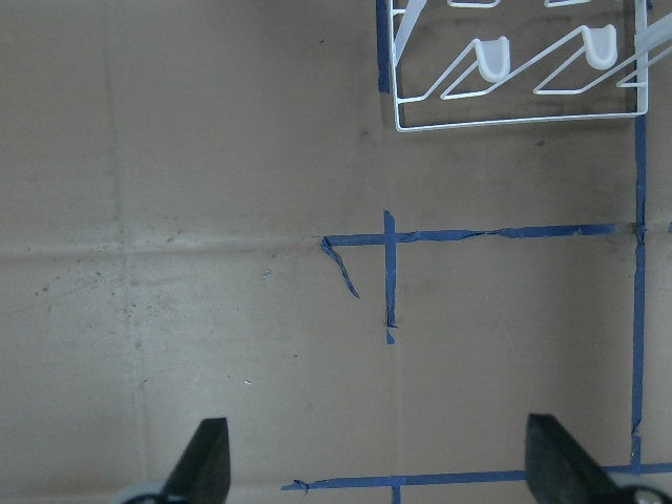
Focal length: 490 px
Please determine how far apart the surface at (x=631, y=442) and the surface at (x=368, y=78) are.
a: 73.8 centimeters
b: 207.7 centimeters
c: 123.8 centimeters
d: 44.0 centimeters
d: 44.0 centimeters
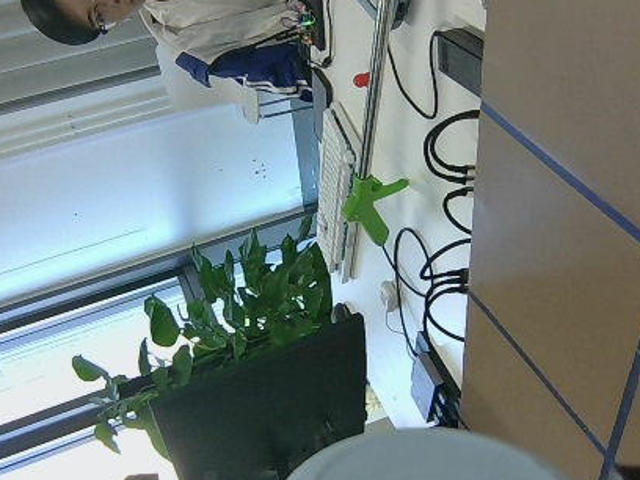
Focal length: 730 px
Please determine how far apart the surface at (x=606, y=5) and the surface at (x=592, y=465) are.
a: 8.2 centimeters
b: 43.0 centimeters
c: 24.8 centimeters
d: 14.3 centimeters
b: 43.0 centimeters
